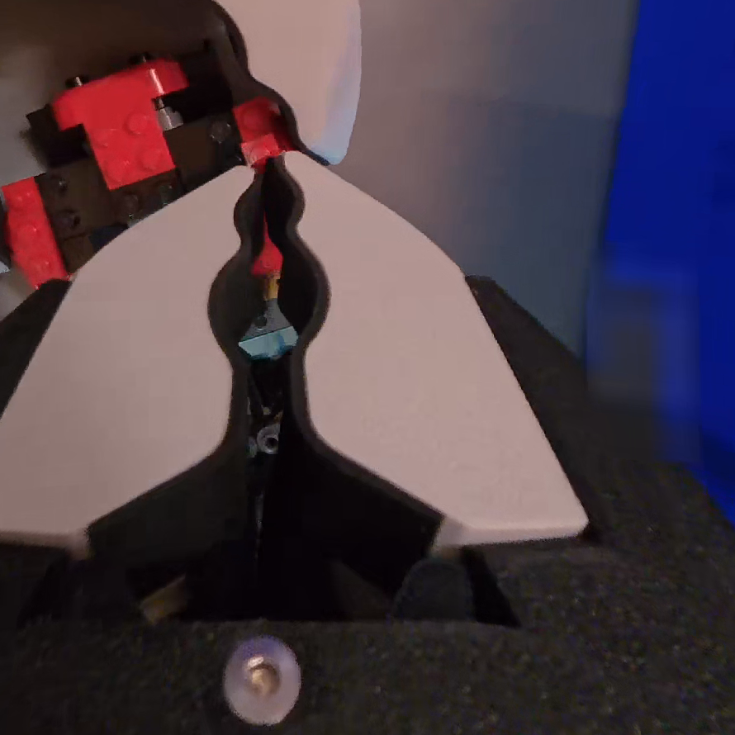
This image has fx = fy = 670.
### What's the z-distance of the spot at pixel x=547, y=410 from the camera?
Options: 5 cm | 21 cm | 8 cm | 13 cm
8 cm

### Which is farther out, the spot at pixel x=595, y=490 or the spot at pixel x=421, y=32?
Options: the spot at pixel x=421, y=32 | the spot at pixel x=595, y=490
the spot at pixel x=421, y=32

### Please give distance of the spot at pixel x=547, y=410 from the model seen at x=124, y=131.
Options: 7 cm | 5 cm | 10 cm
10 cm

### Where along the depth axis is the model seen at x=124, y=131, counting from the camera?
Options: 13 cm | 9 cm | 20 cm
13 cm

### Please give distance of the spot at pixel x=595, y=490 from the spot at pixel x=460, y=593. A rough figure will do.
2 cm

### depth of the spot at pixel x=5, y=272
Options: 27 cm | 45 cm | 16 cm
16 cm

